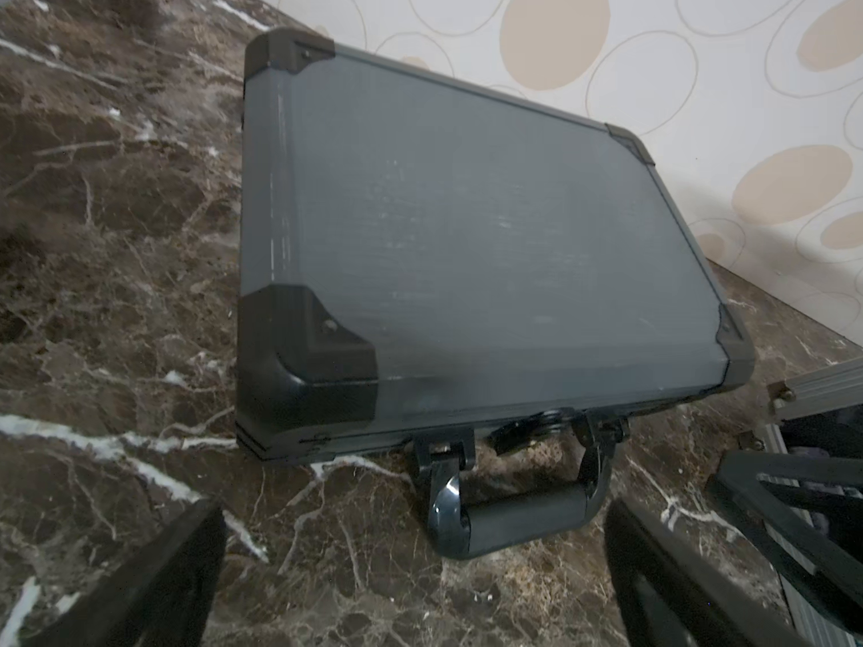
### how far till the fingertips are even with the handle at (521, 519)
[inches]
about 3.3 in

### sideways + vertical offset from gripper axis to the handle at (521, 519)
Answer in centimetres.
6.3 cm right / 11.8 cm down

